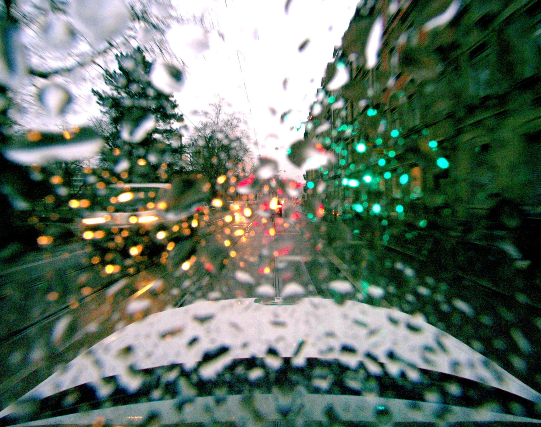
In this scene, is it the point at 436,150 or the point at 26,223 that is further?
the point at 436,150

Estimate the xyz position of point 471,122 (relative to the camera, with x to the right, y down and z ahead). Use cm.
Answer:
(670, -301, 854)

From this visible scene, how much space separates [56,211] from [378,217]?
20.2 metres

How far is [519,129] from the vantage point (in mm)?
6944

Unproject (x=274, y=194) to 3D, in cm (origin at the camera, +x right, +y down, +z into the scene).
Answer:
(30, -175, 2382)

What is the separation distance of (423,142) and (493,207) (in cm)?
648

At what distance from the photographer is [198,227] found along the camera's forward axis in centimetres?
1172

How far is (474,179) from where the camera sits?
29.1 ft

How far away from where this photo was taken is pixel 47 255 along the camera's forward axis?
7.47 m

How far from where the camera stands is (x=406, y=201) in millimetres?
13010

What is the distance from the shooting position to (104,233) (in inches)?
289

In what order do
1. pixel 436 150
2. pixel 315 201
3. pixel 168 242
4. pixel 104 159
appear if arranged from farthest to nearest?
pixel 315 201 → pixel 104 159 → pixel 436 150 → pixel 168 242

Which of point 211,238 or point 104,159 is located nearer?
point 211,238

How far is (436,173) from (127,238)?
11.9m

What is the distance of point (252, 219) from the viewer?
21.3m

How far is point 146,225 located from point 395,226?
12119 mm

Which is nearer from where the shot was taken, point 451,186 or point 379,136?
point 451,186

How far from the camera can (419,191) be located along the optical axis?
11.7 metres

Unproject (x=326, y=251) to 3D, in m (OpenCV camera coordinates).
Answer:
(1.68, 1.11, 7.89)

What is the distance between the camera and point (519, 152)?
700 cm

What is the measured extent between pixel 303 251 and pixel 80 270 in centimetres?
616

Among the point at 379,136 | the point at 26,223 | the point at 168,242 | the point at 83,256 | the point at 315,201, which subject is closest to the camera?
the point at 83,256

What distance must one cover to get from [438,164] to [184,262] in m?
10.8
